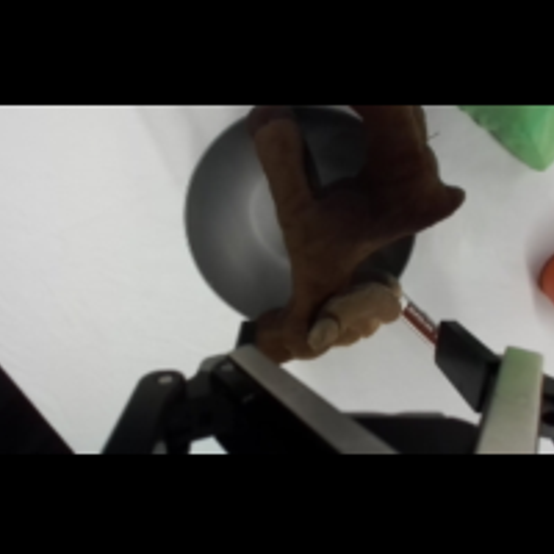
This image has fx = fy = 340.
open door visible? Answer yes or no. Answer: no
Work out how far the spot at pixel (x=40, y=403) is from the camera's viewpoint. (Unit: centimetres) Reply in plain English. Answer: It's about 45.3cm away.
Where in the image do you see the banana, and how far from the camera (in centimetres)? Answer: I'd need a view that shows the banana, and this one doesn't.
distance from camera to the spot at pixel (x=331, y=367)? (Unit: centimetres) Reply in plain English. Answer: Estimated at 36.7cm.
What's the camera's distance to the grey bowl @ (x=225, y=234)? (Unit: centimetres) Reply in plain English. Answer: The depth is 29.2cm.
